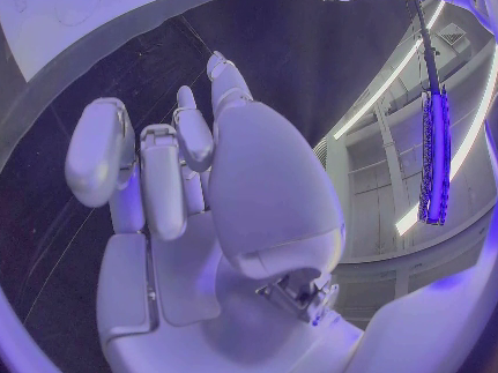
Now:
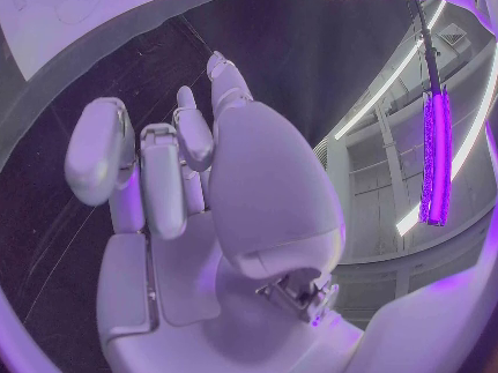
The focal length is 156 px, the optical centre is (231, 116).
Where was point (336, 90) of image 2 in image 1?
[336, 90]
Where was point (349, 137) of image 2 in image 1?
[348, 137]
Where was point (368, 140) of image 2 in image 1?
[367, 139]
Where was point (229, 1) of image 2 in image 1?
[228, 2]
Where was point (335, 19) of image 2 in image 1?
[334, 19]
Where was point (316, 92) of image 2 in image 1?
[315, 92]
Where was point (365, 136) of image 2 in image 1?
[365, 136]
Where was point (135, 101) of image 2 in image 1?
[135, 101]
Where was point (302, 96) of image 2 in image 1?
[301, 96]
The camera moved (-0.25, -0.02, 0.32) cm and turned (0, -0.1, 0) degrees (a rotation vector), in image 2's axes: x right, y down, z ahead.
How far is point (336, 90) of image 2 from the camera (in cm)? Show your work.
Match in image 1: (336, 90)
Lens distortion: too large to triangulate
Depth ≈ 103.7 cm
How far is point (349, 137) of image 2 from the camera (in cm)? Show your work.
Match in image 1: (348, 137)
Lens distortion: too large to triangulate
Depth ≈ 250.9 cm
